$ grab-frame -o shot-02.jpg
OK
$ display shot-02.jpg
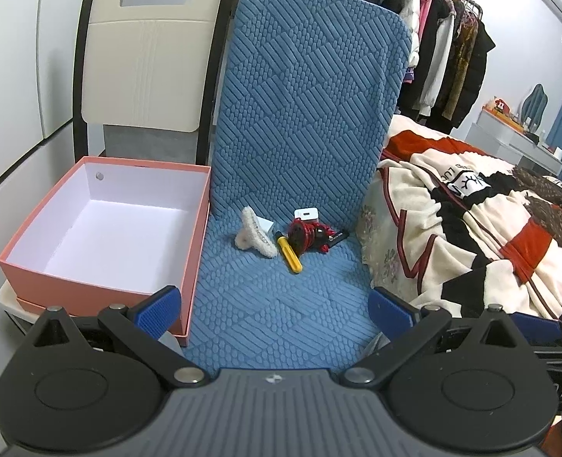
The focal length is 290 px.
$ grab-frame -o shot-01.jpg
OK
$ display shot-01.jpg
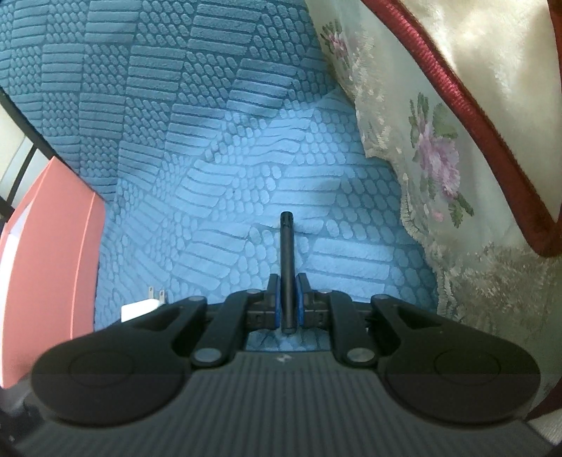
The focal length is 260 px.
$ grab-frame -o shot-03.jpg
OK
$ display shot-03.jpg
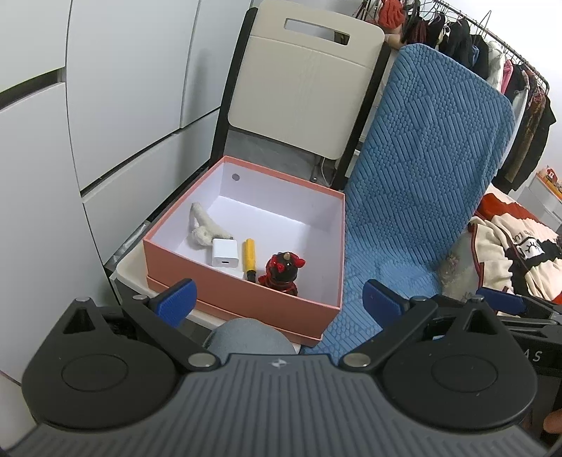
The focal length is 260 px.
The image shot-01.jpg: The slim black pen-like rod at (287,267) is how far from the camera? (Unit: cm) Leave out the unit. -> 13.6
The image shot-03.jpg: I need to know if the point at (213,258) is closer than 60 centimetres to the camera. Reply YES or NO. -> YES
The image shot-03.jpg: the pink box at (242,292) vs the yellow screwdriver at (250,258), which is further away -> yellow screwdriver
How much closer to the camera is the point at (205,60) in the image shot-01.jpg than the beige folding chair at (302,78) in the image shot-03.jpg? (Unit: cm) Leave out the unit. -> 31.7
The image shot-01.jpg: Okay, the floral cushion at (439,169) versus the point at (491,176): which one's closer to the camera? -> point at (491,176)
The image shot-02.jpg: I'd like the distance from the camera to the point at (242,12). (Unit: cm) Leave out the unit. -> 42.3
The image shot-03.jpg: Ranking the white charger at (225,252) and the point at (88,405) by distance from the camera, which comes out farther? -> white charger at (225,252)
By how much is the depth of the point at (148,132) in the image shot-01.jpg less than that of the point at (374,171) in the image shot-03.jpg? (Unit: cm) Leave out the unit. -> 32.1
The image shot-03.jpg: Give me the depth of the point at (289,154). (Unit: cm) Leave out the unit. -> 214.9
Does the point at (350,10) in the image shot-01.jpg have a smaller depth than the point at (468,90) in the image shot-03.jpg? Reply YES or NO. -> YES
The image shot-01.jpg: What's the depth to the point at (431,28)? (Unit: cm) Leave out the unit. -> 6.5
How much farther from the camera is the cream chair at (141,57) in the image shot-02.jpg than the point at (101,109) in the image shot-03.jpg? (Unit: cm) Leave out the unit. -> 10.9
